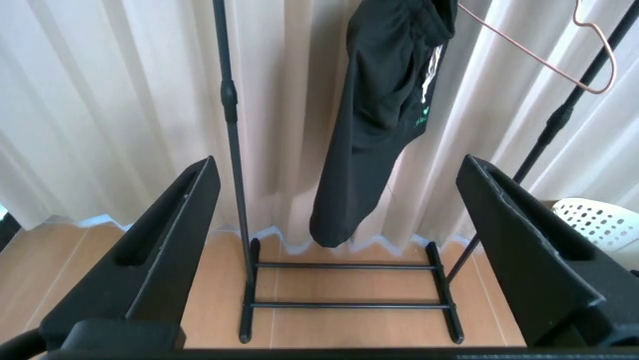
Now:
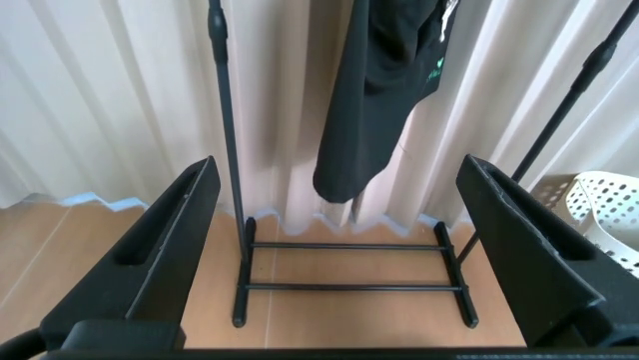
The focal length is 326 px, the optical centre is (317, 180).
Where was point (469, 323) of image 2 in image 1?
[456, 339]
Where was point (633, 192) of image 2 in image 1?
[609, 217]
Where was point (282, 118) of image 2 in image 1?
[284, 154]
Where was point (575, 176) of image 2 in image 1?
[556, 202]
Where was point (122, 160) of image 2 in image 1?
[137, 188]
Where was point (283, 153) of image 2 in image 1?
[284, 183]
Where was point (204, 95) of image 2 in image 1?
[213, 134]
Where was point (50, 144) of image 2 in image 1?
[72, 174]
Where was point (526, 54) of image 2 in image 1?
[503, 102]
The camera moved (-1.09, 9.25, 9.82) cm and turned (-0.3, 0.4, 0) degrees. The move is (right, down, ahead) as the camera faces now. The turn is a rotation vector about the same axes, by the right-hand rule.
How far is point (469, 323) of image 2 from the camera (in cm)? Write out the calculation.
In image 1: (456, 339)
Lens distortion: small
Corrected for the turn = (456, 339) rotated by (0.3, -0.4, 0) degrees = (453, 336)
Parallax in x = 453 - 469 = -16 px
Pixels from centre = 453 - 317 = 136 px
Depth = (focal length · move right - pixels from centre · move ahead) / parallax = (326 · (-1.09) - 136 · 9.82) / (-16) = (-355.34 - 1335.52) / (-16) = -1690.86 / (-16) = 105.7 cm
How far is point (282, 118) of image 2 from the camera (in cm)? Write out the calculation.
In image 1: (284, 154)
Lens distortion: small
Corrected for the turn = (284, 154) rotated by (0.3, -0.4, 0) degrees = (282, 152)
Parallax in y = 152 - 118 = 34 px
Pixels from centre = 152 - 180 = -28 px
Depth = (focal length · move down - pixels from centre · move ahead) / parallax = (326 · 9.25 - (-28) · 9.82) / 34 = (3015.5 - (-274.96)) / 34 = 3290.46 / 34 = 96.8 cm
